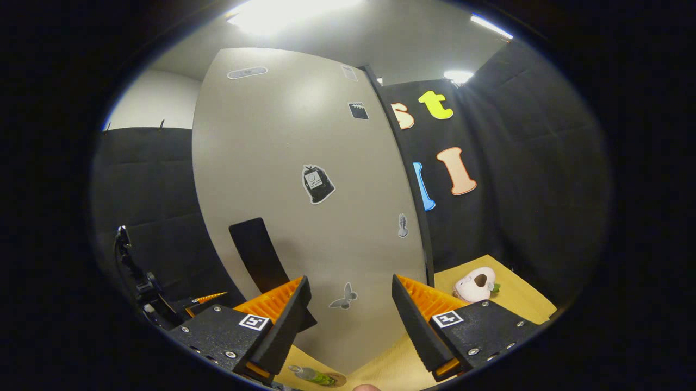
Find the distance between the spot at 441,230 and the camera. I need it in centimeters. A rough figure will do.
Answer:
About 84 centimeters.
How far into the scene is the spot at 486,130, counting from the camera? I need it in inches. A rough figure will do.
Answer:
About 28 inches.
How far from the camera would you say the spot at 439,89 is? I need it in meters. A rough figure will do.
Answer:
About 0.90 meters.
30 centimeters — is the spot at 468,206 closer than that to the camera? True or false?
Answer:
False.
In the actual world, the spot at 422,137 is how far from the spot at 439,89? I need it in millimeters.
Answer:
About 540 millimeters.
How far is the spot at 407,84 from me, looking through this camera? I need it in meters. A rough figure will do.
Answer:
About 0.95 meters.
